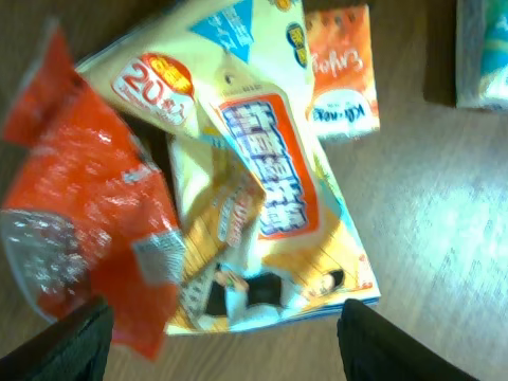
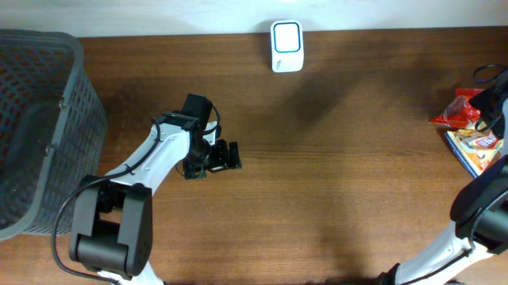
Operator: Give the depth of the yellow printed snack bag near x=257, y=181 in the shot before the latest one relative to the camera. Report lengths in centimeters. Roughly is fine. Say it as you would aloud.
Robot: eighteen centimetres
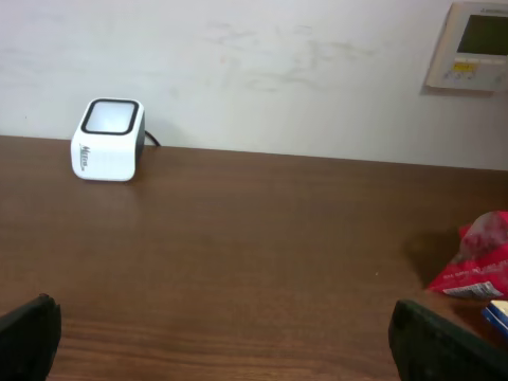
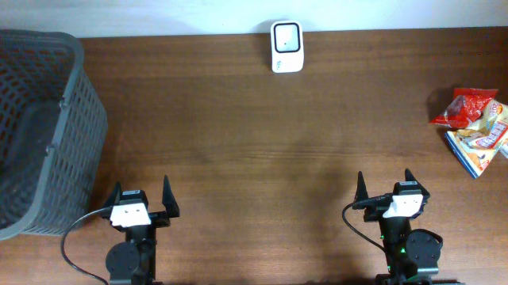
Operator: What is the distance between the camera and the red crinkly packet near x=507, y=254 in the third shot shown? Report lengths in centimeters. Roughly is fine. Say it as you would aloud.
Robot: thirty-four centimetres
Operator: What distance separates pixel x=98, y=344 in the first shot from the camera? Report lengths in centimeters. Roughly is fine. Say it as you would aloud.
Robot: eight centimetres
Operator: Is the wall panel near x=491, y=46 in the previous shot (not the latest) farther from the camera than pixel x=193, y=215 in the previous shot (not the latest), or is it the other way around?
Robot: the wall panel near x=491, y=46 in the previous shot (not the latest)
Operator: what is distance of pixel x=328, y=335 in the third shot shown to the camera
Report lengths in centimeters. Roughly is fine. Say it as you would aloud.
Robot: thirty centimetres
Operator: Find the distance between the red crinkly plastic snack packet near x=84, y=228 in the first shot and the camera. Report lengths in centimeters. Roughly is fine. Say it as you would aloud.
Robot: sixteen centimetres
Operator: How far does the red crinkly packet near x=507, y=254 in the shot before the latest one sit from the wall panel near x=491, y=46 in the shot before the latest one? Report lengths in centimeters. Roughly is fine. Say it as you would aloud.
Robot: thirty-eight centimetres
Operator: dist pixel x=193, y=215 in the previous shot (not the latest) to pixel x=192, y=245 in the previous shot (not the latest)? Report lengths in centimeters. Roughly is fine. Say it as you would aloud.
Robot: six centimetres
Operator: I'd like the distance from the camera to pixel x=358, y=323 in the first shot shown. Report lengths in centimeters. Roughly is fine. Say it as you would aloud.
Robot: eight centimetres
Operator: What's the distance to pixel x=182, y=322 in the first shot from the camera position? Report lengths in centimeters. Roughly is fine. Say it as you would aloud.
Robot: nineteen centimetres
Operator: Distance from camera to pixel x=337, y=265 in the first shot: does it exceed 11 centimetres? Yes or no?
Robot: yes
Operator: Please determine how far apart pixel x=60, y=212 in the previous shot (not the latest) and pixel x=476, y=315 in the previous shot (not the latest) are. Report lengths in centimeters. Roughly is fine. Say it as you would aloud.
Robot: forty-six centimetres
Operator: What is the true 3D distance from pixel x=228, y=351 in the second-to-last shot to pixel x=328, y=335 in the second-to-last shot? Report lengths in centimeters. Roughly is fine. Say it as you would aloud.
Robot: nine centimetres
